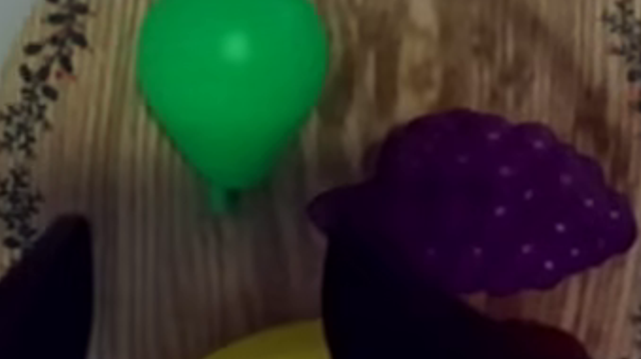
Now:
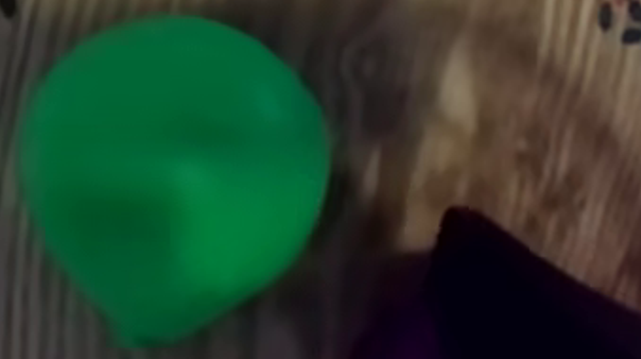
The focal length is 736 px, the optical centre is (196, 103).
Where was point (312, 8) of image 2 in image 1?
out of view
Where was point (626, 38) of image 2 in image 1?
out of view
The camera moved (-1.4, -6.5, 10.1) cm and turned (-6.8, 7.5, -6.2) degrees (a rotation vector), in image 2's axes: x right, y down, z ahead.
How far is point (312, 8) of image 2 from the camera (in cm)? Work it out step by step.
In image 1: out of view, so can't triangulate
Depth ≈ 20.1 cm
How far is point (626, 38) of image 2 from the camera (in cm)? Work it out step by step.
In image 1: out of view, so can't triangulate
Depth ≈ 19.5 cm
